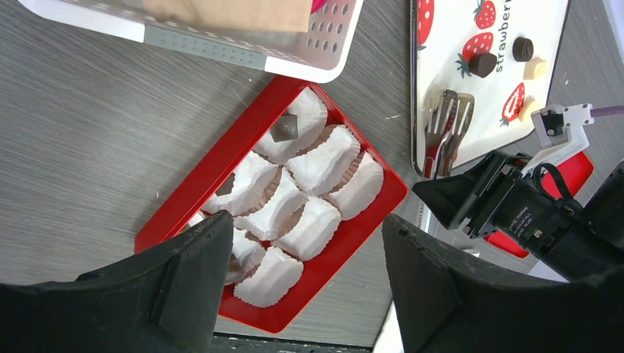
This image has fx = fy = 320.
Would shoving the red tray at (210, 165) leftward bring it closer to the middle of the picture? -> No
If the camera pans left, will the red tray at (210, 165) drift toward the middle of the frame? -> Yes
